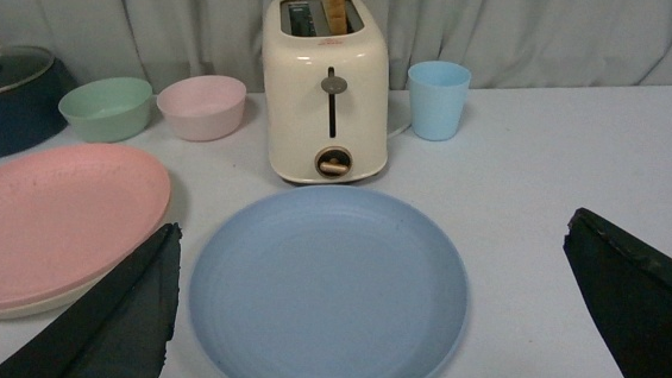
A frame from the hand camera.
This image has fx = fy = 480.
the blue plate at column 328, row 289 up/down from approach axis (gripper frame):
down 25cm
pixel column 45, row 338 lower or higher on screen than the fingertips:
lower
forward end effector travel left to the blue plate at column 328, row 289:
20cm
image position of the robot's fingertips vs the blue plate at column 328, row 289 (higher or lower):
higher
